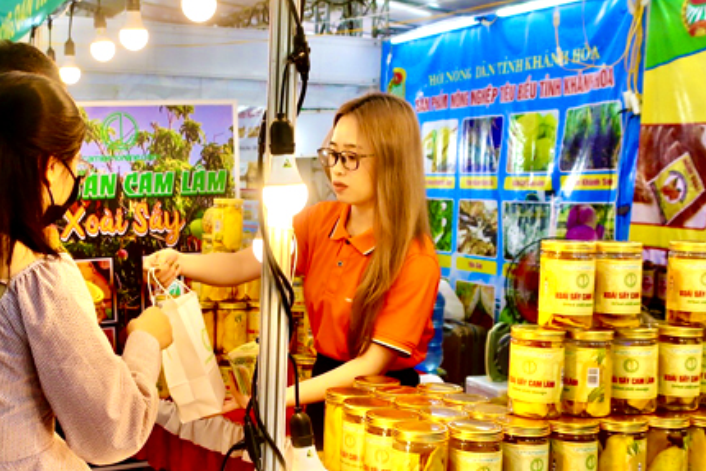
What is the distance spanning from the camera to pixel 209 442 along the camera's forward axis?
3428 mm

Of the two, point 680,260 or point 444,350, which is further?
point 444,350

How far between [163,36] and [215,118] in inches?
170

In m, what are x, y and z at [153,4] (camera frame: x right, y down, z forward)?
(-2.87, -3.33, 12.37)

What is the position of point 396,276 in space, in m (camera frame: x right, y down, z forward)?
(0.12, 0.11, 2.47)

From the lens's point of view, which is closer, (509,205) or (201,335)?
(201,335)

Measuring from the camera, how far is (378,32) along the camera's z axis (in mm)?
9850

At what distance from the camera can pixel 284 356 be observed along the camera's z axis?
1.44 metres

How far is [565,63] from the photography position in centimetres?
590

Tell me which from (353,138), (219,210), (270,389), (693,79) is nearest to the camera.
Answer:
(270,389)

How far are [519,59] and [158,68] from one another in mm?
3915

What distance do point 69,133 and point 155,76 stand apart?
7.35 metres

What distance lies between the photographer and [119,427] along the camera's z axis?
1.55 meters

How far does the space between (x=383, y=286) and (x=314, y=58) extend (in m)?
6.63

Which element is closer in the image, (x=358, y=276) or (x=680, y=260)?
(x=680, y=260)

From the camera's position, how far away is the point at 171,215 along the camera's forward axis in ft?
14.9

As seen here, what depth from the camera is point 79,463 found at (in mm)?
1640

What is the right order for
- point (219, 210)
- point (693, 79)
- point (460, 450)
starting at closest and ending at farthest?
point (460, 450) → point (219, 210) → point (693, 79)

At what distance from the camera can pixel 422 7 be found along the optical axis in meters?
11.2

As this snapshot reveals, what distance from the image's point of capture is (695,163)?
4990 millimetres

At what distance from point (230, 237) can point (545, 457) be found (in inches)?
95.5

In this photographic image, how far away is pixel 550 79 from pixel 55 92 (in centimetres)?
492

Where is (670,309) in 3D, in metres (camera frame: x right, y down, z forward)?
(0.79, 0.18, 2.22)
